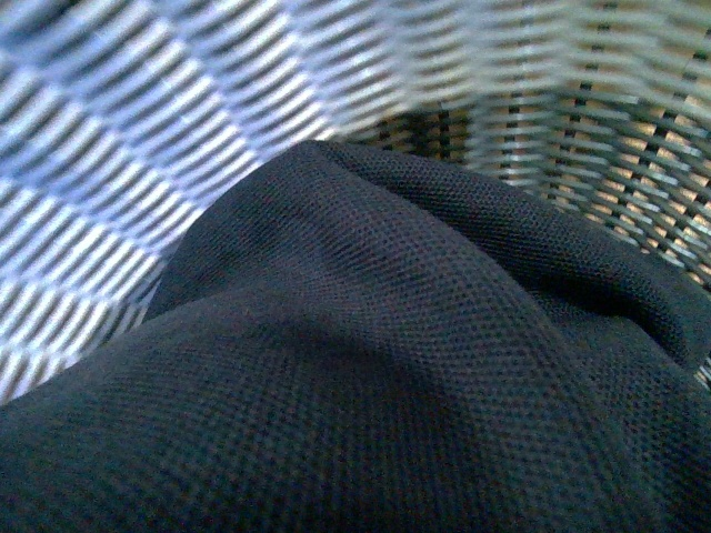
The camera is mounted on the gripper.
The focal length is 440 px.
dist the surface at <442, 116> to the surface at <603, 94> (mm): 65
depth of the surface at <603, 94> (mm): 178
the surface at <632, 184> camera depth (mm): 205
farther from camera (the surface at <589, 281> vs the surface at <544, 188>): surface at <544, 188>
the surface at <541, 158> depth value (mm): 217
